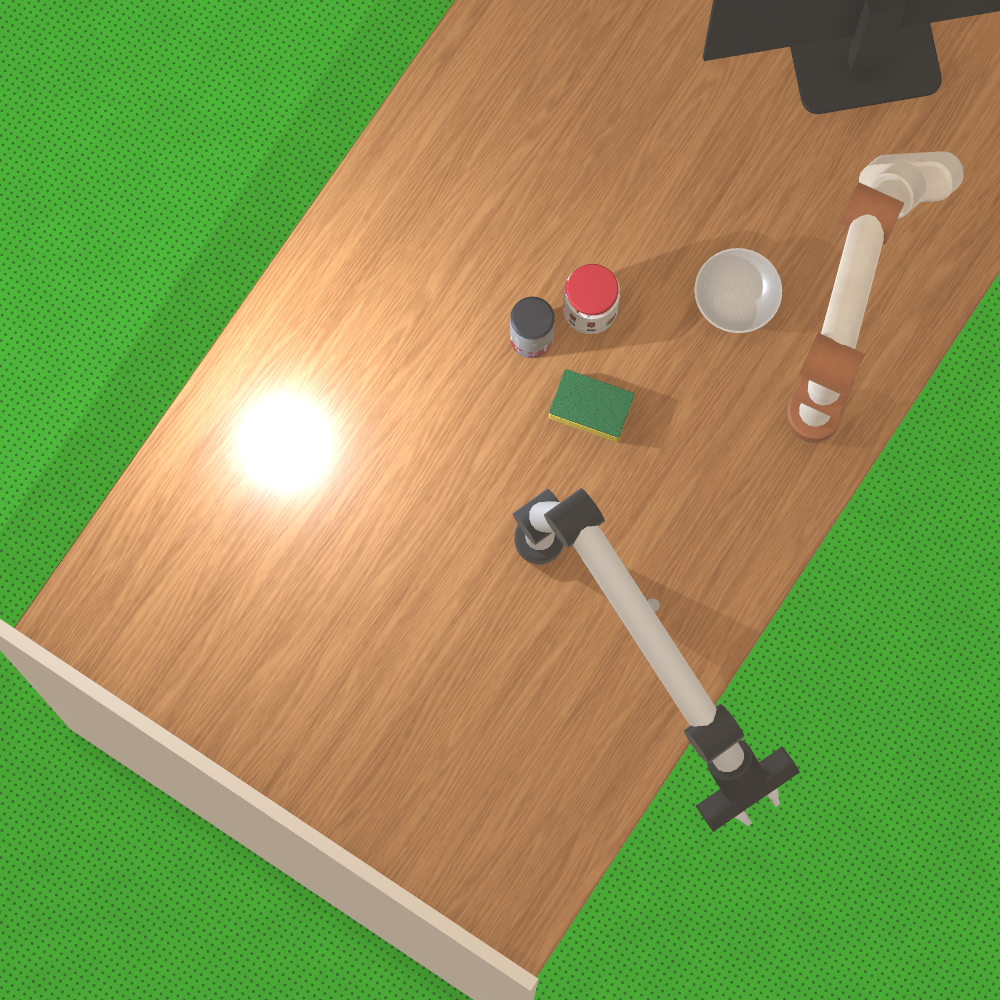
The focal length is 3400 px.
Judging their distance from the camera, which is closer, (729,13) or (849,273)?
(849,273)

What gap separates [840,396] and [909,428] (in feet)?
3.904

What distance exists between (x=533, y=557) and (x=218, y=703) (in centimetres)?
51.6

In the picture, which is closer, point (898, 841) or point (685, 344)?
point (685, 344)

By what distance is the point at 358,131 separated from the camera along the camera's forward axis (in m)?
6.222

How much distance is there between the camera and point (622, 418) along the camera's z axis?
16.755 feet

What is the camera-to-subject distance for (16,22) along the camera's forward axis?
20.546ft

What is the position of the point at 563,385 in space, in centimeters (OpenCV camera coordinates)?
(9.5, -17.2, 511.7)

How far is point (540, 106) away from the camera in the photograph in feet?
17.212

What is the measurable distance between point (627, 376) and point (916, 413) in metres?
1.108

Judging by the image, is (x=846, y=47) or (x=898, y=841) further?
(x=898, y=841)

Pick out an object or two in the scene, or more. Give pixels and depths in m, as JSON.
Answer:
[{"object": "jar", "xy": [591, 299], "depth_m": 5.064}, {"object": "bowl", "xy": [738, 290], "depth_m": 5.184}]

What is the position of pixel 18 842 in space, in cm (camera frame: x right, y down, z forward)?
(-84.3, 60.0, 595.8)

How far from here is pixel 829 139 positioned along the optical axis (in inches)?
206.18

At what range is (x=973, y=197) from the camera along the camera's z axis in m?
5.219

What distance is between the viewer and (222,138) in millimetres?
6219

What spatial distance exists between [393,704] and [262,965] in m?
1.028

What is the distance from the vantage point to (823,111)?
5.236 meters
